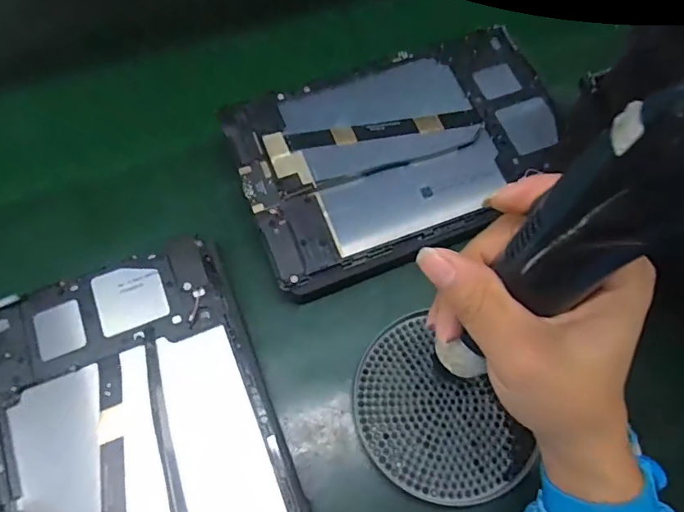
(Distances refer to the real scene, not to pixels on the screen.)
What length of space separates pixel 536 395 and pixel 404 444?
12.9 cm

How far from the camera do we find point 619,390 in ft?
0.699

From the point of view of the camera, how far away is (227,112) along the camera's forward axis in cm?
37.3

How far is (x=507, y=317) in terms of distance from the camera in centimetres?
19.6

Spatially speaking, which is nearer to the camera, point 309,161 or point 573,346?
point 573,346

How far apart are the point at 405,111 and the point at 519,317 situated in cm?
22.8

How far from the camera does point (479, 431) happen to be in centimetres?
31.6

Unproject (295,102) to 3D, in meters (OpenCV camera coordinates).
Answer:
(-0.035, -0.113, 0.381)

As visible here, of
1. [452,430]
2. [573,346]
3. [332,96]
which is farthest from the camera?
[332,96]

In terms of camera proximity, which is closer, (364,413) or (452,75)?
(364,413)

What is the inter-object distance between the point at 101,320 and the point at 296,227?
0.134 m

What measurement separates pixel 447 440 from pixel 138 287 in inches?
8.38

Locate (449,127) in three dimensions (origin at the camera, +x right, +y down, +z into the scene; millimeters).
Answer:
(78, -94, 377)

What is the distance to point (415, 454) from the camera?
31.0 cm

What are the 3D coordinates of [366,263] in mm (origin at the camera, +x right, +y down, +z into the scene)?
(16, 5, 338)

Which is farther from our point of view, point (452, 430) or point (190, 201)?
point (190, 201)

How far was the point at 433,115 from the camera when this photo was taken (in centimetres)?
38.0

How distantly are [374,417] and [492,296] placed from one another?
15.1 cm

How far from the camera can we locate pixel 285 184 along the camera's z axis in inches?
13.98

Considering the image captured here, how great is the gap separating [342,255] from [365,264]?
0.66 inches

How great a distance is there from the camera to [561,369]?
20.1 centimetres

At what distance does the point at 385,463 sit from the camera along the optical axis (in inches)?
12.11

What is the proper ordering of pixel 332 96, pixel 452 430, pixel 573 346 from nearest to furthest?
pixel 573 346
pixel 452 430
pixel 332 96
